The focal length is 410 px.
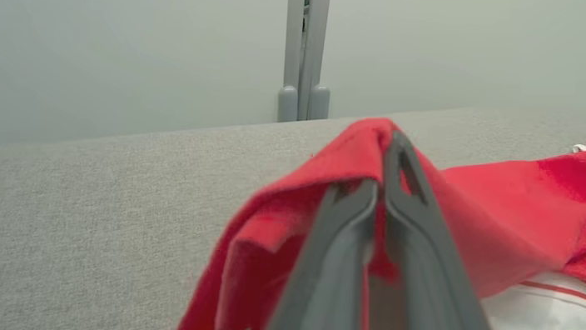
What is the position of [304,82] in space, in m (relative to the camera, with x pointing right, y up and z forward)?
(0.024, 0.171, 0.845)

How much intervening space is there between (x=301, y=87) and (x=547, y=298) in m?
0.66

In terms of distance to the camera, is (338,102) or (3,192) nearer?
(3,192)

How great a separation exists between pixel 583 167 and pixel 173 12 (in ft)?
2.13

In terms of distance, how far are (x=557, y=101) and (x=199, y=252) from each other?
1107mm

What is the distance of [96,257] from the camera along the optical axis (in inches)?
11.77

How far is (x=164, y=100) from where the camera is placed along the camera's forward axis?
793 mm

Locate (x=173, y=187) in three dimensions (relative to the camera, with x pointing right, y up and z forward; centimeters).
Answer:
(-9.6, -1.8, 36.1)

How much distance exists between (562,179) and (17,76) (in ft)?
2.58

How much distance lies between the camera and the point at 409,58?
0.86 metres

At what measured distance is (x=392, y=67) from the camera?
0.87 meters

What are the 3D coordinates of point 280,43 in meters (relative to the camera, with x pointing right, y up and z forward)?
(-0.024, 0.231, 0.773)

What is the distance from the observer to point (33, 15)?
2.165ft

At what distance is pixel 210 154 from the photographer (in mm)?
410

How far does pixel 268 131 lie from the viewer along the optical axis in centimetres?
46.3

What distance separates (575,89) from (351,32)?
0.72 metres

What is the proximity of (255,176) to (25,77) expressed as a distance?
54.1cm

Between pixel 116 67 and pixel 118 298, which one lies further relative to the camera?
pixel 116 67

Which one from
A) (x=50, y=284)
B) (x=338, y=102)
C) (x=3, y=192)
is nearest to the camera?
(x=50, y=284)

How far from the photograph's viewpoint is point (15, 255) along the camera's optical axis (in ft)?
0.98

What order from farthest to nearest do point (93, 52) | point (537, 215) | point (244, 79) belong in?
point (244, 79) → point (93, 52) → point (537, 215)

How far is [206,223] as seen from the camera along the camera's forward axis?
327 millimetres
